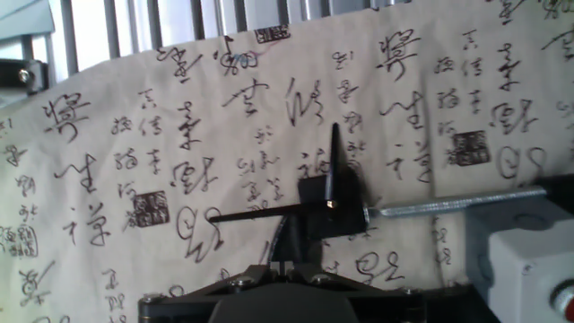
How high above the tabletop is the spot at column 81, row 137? Measured up from the tabletop, the spot at column 81, row 137 is at 0.0 centimeters.
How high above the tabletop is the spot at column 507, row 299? Measured up from the tabletop, the spot at column 507, row 299 is at 7.1 centimeters.
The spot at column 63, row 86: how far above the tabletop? Measured up from the tabletop, the spot at column 63, row 86 is at 1.6 centimeters.
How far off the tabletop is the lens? The lens's height over the tabletop is 37.1 centimeters.
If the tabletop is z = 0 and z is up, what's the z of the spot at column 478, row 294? Relative to the tabletop, the height of the spot at column 478, row 294 is 1.7 centimeters.
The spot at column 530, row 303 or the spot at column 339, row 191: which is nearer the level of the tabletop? Of the spot at column 530, row 303 and the spot at column 339, row 191, the spot at column 339, row 191 is lower.
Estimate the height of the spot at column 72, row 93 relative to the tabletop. Measured up from the tabletop, the spot at column 72, row 93 is at 1.7 centimeters.
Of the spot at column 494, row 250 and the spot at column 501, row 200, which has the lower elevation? The one that's lower is the spot at column 501, row 200.
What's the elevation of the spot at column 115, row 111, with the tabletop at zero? Relative to the tabletop, the height of the spot at column 115, row 111 is 0.0 centimeters.
